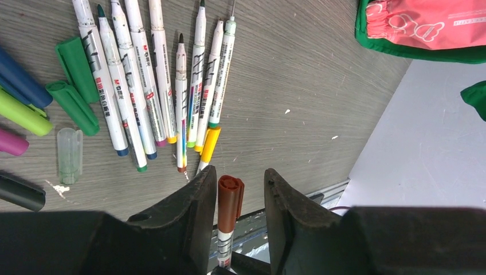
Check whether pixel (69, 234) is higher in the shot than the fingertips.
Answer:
No.
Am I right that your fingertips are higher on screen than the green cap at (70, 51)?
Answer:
No.
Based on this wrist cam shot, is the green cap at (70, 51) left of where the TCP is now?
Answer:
yes
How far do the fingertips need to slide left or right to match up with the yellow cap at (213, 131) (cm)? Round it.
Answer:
Close to 3 centimetres left.
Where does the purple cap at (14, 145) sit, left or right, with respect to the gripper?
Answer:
From what I can see, left.
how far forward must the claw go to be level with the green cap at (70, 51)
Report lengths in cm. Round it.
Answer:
About 5 centimetres.
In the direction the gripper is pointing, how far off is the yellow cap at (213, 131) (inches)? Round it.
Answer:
Something like 4 inches.
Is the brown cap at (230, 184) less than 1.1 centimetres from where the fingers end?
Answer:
no
